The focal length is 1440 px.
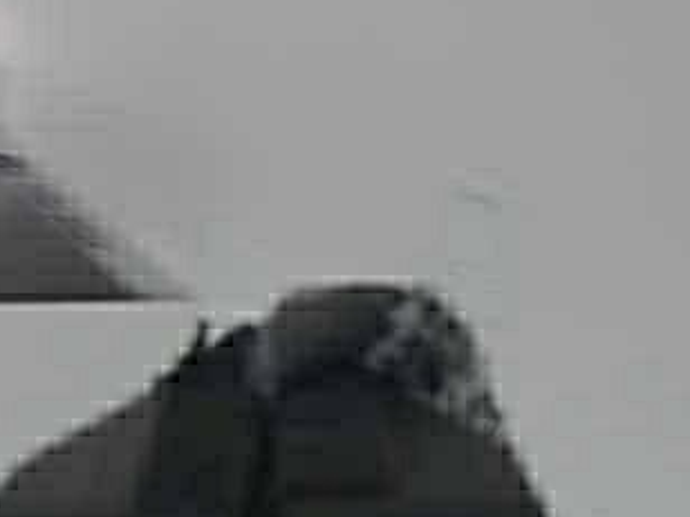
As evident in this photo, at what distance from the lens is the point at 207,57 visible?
4.736ft

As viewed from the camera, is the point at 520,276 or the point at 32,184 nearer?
the point at 520,276

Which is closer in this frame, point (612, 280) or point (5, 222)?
point (612, 280)

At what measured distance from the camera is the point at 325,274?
4.046ft

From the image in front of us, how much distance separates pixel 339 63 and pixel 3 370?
401 mm

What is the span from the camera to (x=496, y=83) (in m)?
1.016

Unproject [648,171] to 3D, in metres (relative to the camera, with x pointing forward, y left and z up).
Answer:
(0.878, -0.184, 0.053)

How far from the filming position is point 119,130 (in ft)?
5.453

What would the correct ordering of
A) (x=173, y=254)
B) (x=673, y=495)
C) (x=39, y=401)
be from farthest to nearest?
(x=173, y=254) > (x=39, y=401) > (x=673, y=495)

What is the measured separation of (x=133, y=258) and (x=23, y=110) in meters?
0.467

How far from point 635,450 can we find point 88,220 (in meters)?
0.997

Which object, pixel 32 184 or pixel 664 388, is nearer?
pixel 664 388

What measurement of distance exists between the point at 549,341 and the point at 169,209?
661mm

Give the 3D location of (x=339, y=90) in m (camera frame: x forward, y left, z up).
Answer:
(1.211, 0.005, 0.141)

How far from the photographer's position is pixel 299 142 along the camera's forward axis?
1.276 metres

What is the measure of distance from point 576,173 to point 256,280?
18.83 inches

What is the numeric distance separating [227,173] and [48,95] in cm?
57.3

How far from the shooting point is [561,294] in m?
0.954

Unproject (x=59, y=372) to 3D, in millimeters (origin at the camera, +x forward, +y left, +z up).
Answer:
(1285, 256, -103)

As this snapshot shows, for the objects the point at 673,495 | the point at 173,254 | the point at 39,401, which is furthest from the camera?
the point at 173,254

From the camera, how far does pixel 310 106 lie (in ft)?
4.127

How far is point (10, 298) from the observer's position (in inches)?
57.81

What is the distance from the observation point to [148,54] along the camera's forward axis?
158.0 cm
